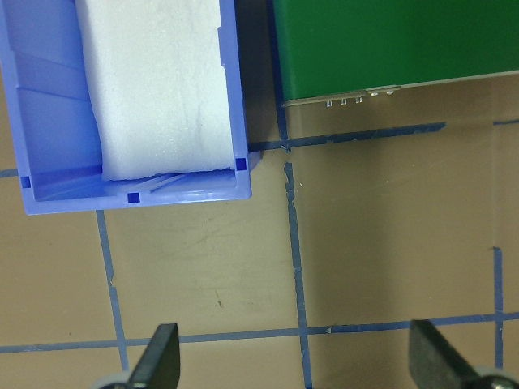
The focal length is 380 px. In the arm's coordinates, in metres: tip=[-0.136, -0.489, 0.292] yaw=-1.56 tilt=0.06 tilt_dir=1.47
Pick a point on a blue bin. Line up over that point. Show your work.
Blue bin: pixel (51, 115)
Where the gripper would land: (287, 216)
Error right in the picture ~ -0.223 m
Error up in the picture ~ 0.117 m
Picture right, in the arm's axes = (cos(yaw), sin(yaw)) = (cos(-1.56), sin(-1.56)) = (0.011, -1.000)
Picture up, in the arm's axes = (-sin(yaw), cos(yaw)) = (1.000, 0.011)
Move = error right * picture right + error up * picture up = -0.223 * (0.011, -1.000) + 0.117 * (1.000, 0.011) = (0.115, 0.224) m
Goal = tip + move = (-0.136, -0.489) + (0.115, 0.224) = (-0.021, -0.265) m
Length of the move = sqrt(0.115**2 + 0.224**2) = 0.252 m
Lined up to begin with (within 0.02 m)? 0.252 >= 0.02, so no
